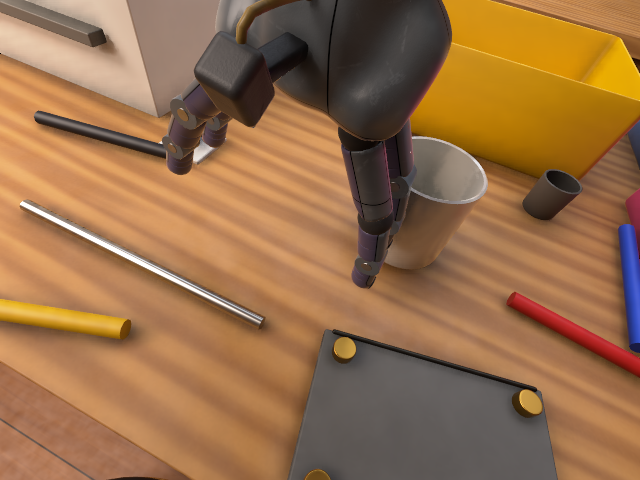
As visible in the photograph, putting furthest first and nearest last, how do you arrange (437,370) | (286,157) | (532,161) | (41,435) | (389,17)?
(41,435), (532,161), (286,157), (437,370), (389,17)

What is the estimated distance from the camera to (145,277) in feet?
0.956

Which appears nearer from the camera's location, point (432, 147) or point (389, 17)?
point (389, 17)

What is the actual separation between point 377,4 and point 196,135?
0.495 ft

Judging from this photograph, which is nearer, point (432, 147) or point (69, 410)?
point (432, 147)

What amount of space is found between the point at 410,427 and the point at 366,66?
23.1 centimetres

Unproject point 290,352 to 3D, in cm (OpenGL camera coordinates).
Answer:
(-2.4, -9.2, -26.7)

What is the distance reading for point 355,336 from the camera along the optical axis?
10.41 inches

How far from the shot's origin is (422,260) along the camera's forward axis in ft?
1.054

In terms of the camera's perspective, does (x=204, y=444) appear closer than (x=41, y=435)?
Yes

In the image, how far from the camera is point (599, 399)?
10.93 inches

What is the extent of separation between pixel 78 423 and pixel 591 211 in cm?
135.2

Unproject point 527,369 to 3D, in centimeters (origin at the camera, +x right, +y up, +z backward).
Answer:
(18.1, -11.3, -28.6)

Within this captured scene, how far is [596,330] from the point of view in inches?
12.64

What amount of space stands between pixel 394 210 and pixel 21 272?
31.6cm

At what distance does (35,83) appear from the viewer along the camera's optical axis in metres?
0.451

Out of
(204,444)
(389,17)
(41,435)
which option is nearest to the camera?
(389,17)

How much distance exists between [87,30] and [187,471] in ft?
1.473

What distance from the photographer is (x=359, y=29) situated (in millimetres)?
129

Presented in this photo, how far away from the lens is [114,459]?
94.0cm

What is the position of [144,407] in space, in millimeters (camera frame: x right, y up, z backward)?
(-123, -118, -229)

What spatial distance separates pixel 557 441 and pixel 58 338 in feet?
1.285

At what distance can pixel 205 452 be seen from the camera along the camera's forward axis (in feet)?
0.716
